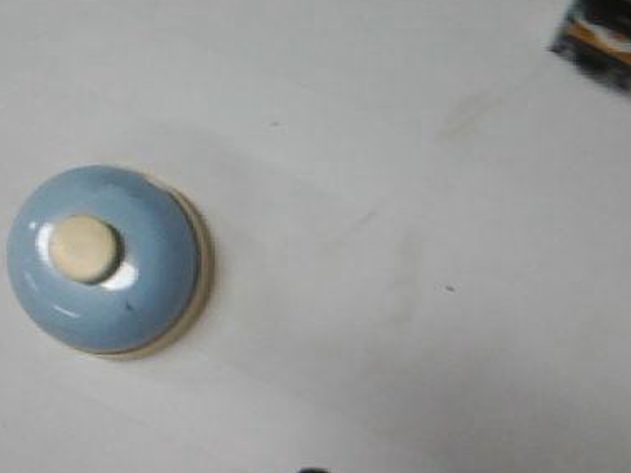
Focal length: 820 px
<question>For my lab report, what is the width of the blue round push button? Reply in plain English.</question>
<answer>It measures about 63 mm.</answer>
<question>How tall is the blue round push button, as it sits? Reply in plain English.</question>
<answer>It stands 42 mm high.</answer>
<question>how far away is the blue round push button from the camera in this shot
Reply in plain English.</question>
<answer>240 mm or so.</answer>
